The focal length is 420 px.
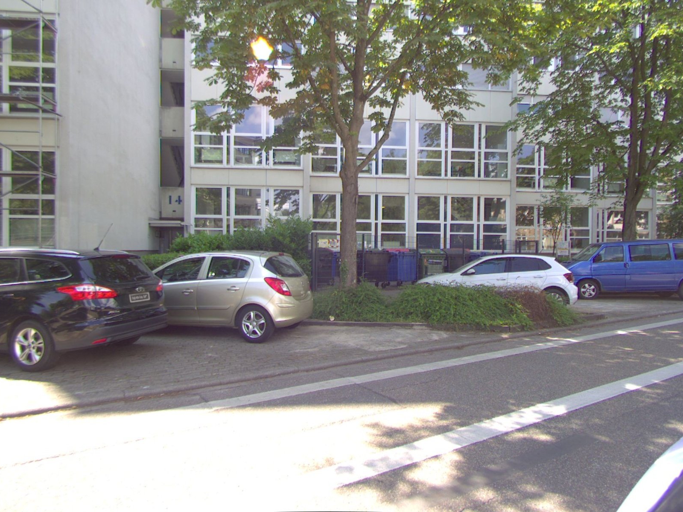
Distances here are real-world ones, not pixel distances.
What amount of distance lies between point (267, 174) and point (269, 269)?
13.3 meters

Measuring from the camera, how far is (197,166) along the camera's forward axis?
19150mm

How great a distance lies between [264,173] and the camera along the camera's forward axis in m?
19.5

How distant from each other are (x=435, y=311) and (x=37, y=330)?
21.3 ft

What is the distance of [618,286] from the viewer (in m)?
13.9

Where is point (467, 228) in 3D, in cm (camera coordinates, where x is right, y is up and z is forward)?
(657, 141, 2240)

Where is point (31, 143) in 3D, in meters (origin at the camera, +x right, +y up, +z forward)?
(-8.95, 3.14, 11.97)

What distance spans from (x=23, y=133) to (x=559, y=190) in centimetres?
2426

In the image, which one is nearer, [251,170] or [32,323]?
[32,323]

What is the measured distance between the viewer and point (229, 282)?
6946 millimetres

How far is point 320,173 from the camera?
21503 millimetres

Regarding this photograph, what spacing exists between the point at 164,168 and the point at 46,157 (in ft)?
29.8

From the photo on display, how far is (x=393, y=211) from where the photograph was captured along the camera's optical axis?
25676 millimetres

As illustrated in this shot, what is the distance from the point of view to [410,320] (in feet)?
27.5

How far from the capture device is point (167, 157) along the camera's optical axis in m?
22.1

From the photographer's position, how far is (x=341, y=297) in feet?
30.6

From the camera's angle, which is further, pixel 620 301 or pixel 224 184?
pixel 224 184

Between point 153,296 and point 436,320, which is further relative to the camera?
point 436,320

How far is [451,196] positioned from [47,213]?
2145cm

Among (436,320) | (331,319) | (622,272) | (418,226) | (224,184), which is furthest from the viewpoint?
(418,226)

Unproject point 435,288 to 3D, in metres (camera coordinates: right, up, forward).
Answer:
(1.99, -0.66, 9.08)

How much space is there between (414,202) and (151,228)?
1281 cm

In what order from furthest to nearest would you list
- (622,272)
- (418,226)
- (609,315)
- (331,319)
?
(418,226) → (622,272) → (609,315) → (331,319)
